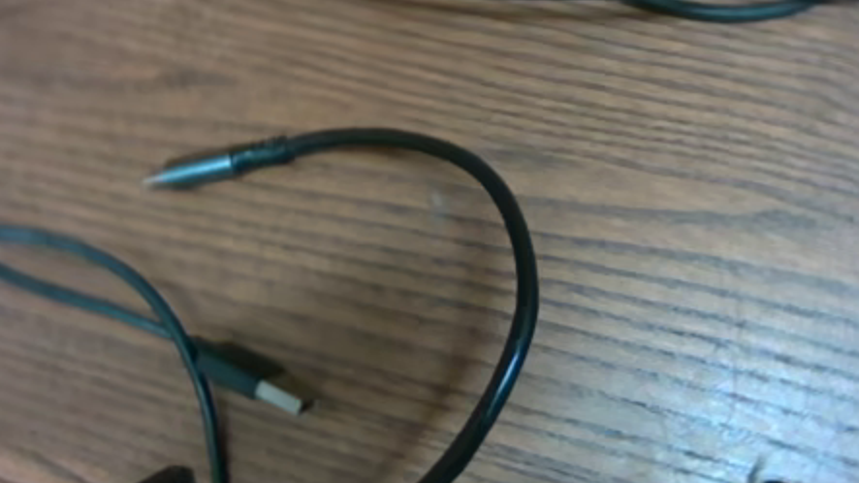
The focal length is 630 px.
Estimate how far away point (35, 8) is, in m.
0.21
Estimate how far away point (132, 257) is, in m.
0.19
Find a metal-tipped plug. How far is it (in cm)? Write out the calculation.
Position in the image: (216, 165)
Edges: (145, 181), (289, 149)
Span in pixels = √((289 − 145)² + (181 − 149)²) = 148 px
Physical span ≈ 4.6 cm
Depth = focal length × physical span / span in pixels = 630 × 4.6 / 148 = 19.6 cm
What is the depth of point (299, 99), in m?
0.19
